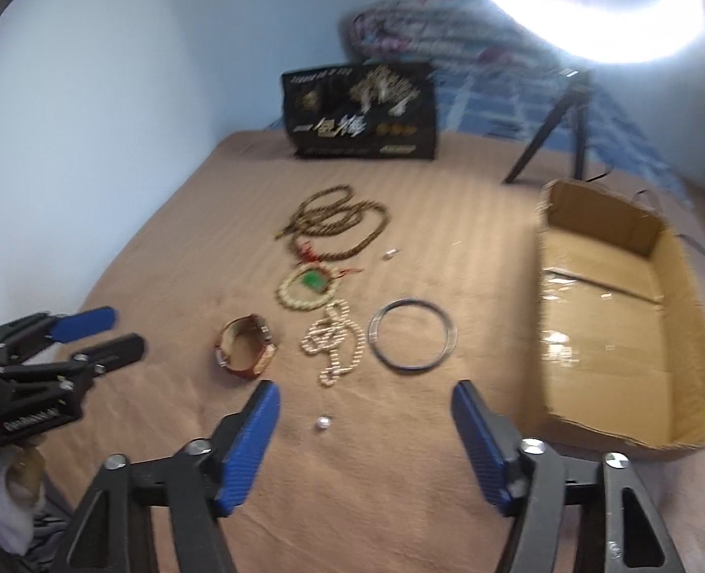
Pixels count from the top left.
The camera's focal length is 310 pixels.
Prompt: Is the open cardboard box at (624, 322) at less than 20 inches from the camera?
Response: yes

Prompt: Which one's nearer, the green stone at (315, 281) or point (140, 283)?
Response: green stone at (315, 281)

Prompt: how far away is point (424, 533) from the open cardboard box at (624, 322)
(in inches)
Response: 10.0

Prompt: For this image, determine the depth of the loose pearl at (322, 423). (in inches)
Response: 8.4

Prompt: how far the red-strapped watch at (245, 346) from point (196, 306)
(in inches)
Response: 3.7

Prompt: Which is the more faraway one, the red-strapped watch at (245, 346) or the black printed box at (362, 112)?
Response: black printed box

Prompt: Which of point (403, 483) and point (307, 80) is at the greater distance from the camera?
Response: point (307, 80)

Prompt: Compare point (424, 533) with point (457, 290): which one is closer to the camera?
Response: point (424, 533)

